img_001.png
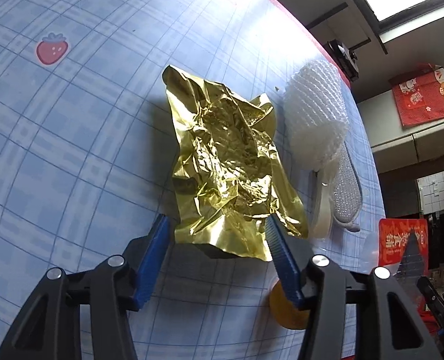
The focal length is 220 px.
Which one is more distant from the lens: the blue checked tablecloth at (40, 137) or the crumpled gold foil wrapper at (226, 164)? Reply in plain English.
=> The crumpled gold foil wrapper is further away.
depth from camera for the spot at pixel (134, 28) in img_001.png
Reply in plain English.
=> Close to 13.6 cm.
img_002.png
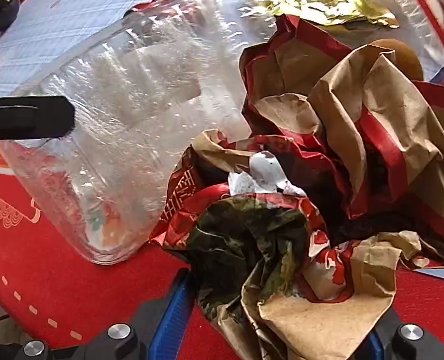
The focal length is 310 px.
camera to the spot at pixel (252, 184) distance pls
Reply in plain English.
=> Approximately 10.1 cm.
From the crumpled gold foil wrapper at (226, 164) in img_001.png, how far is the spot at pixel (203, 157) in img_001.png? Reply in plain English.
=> roughly 1.9 cm
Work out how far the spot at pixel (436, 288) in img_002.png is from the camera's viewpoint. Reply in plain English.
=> I'd estimate 13.9 cm.
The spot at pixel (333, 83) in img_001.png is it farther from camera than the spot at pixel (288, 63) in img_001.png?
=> Nope.
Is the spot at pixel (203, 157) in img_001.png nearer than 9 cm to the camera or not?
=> Nope.
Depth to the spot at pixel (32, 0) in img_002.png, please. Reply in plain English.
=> 52.9 cm or so.
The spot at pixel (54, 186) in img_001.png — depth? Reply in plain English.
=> Somewhere near 9.2 cm.
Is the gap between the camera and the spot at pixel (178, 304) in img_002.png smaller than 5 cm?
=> Nope.
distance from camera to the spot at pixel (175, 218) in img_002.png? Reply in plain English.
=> Roughly 10.9 cm from the viewpoint.
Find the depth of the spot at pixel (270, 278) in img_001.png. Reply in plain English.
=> Depth: 17.2 cm.
